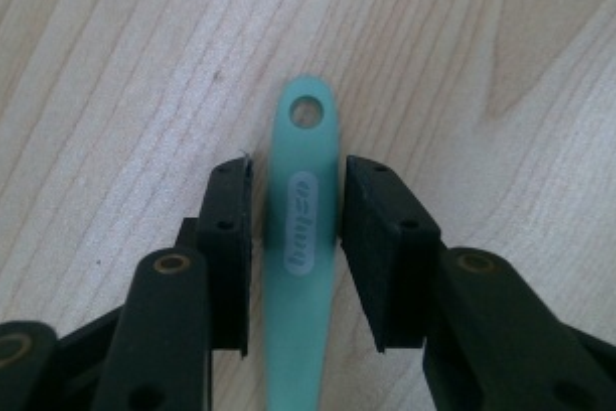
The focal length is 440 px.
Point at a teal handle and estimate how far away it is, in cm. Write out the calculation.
Location: (304, 146)
Edge pixels: (267, 242), (333, 245)
Size in the image = sqrt((333 - 267)^2 + (245 - 242)^2) = 66 px
Actual size: about 1.4 cm
Depth = focal length * actual size / size in the image = 440 * 1.4 / 66 = 9.3 cm
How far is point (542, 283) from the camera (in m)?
0.112
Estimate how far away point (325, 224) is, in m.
0.091
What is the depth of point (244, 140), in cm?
11.1
